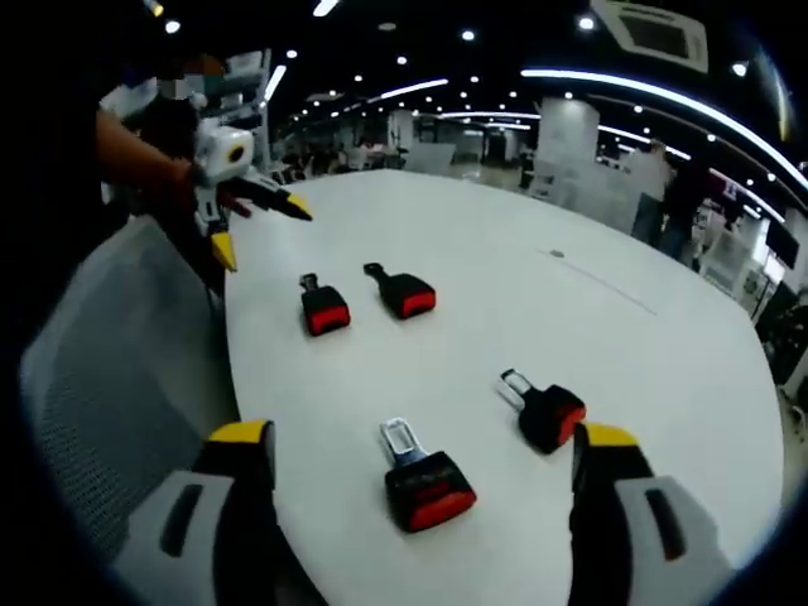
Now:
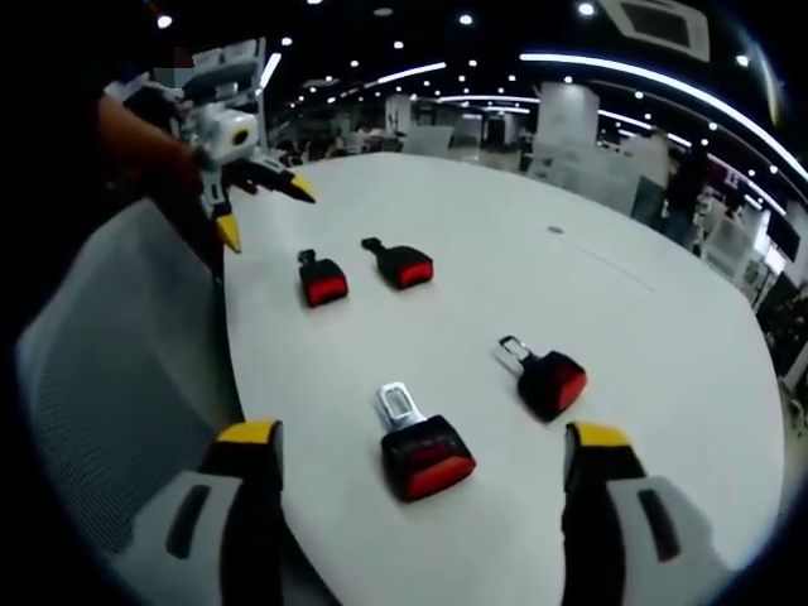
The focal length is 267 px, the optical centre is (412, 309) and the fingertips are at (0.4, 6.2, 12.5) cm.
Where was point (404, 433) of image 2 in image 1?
[408, 469]
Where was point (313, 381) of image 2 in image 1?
[317, 414]
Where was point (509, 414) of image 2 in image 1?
[510, 449]
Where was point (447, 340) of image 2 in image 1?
[449, 373]
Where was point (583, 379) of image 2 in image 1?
[582, 412]
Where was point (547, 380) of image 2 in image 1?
[547, 415]
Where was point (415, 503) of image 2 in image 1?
[418, 534]
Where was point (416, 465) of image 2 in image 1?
[419, 499]
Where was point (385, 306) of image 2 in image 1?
[387, 336]
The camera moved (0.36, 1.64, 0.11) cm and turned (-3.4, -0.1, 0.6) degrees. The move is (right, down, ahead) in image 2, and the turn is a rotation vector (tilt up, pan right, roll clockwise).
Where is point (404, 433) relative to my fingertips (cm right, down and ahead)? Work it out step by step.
In image 1: (408, 469)
Lens distortion: too large to triangulate
Depth ≈ 15.2 cm
Right of the camera ≈ -0.5 cm
Down from the camera ≈ 7.6 cm
Offset = (right, down, depth) - fingertips = (-0.5, 7.6, 15.2) - (0.4, 6.2, 12.5) = (-0.9, 1.4, 2.7) cm
Between the fingers? no
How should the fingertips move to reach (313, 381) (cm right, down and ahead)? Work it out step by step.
In image 1: (317, 414)
Lens distortion: too large to triangulate
Depth ≈ 20.8 cm
Right of the camera ≈ -8.3 cm
Down from the camera ≈ 6.1 cm
Offset = (right, down, depth) - fingertips = (-8.3, 6.1, 20.8) - (0.4, 6.2, 12.5) = (-8.7, -0.1, 8.3) cm
Between the fingers? no
